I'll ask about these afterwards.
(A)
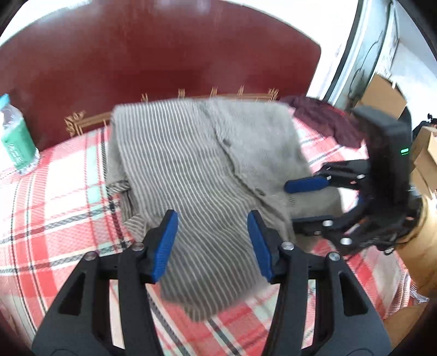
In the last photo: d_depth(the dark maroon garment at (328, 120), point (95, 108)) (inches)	5.6
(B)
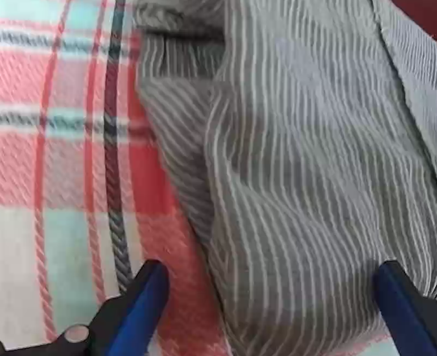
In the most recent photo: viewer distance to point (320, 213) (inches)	4.6
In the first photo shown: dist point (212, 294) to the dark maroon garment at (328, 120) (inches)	18.4
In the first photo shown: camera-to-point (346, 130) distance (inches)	14.1
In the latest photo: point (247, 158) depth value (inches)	4.6
